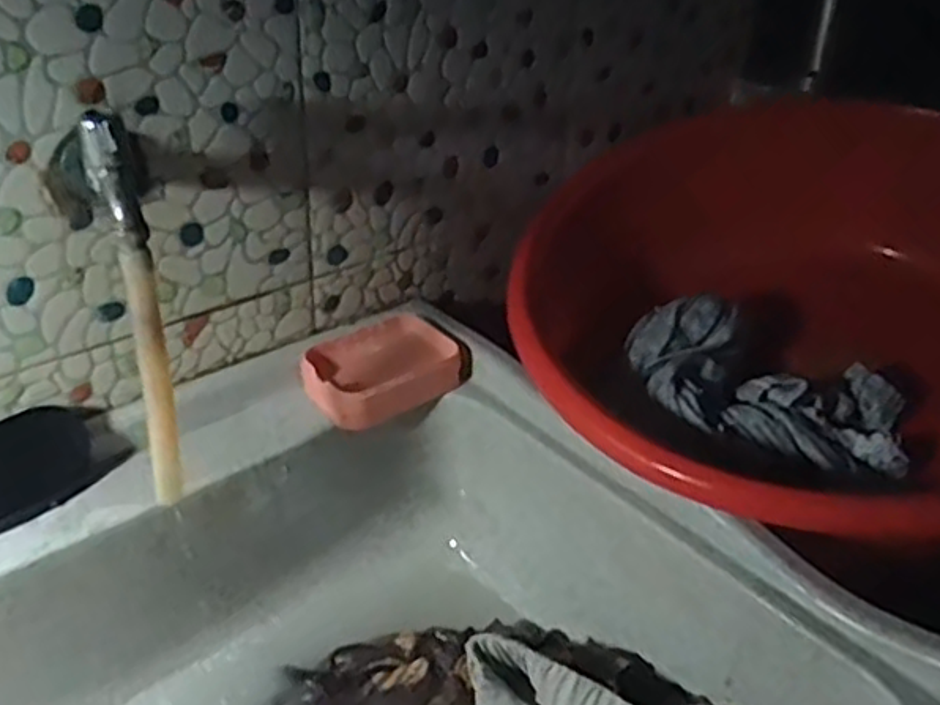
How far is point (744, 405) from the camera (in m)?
0.735
